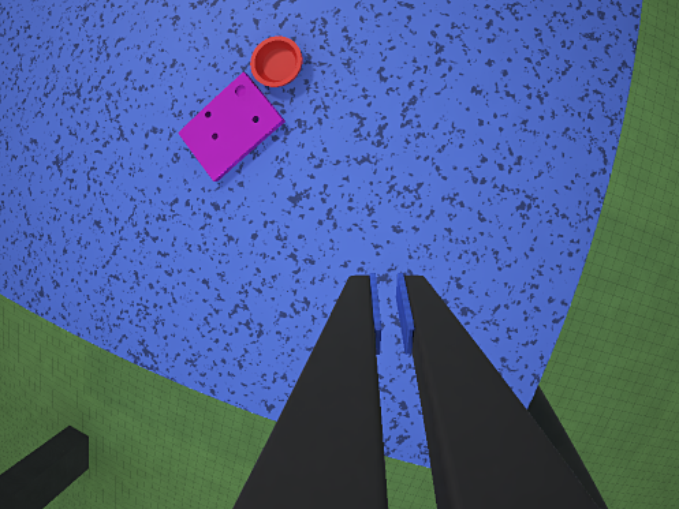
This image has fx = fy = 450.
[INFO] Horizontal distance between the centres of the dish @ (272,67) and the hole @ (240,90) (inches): 1.9
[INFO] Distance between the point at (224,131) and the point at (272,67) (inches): 3.3
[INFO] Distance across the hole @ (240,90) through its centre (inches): 0.5
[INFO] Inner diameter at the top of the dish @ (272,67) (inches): 1.8
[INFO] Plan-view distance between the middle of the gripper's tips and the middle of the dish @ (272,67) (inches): 7.7
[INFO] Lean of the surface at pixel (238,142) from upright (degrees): 90
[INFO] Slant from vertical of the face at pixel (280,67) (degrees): 90
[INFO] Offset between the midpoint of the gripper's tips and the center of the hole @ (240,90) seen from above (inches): 8.1
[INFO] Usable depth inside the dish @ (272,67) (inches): 0.5
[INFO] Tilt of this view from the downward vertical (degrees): 12
